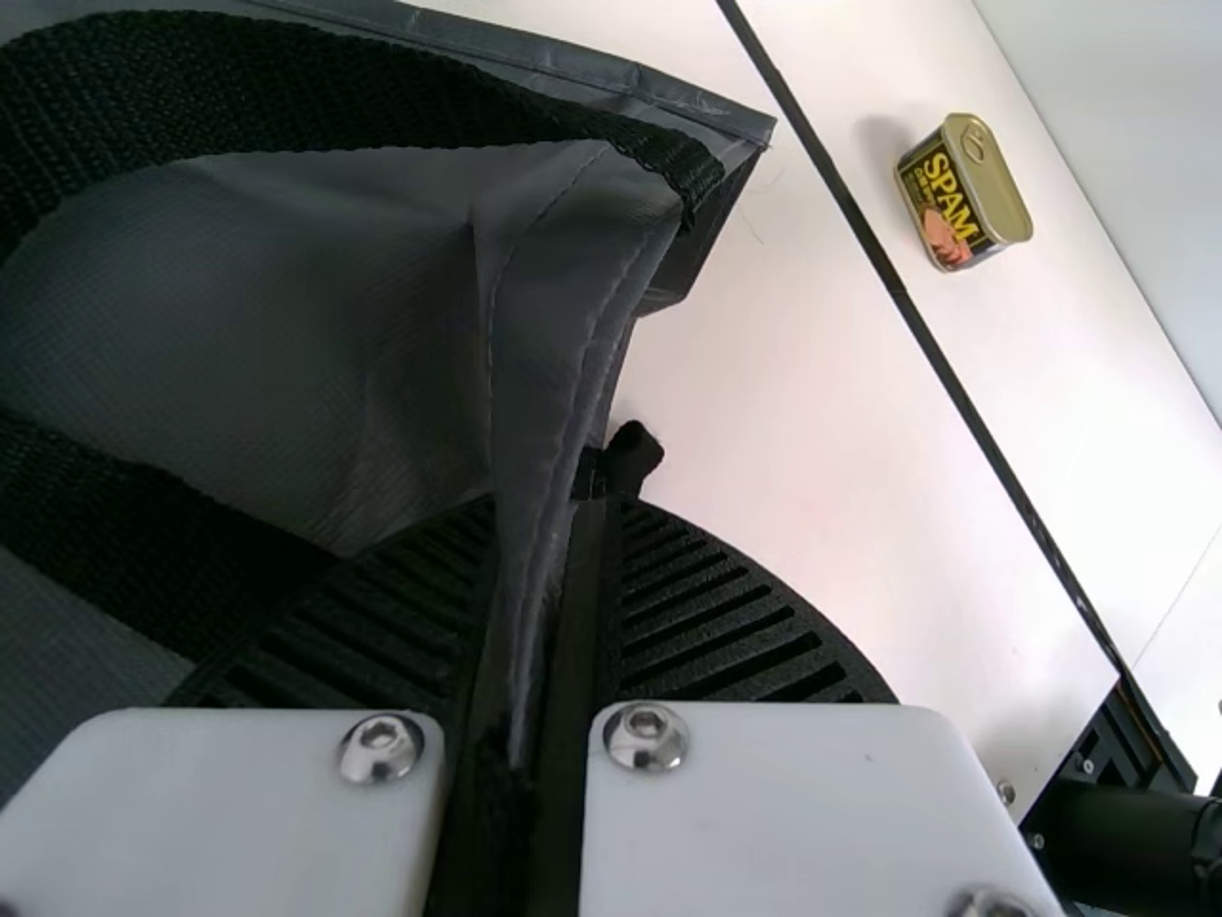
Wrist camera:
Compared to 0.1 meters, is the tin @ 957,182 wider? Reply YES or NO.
NO.

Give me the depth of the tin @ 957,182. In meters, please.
0.461

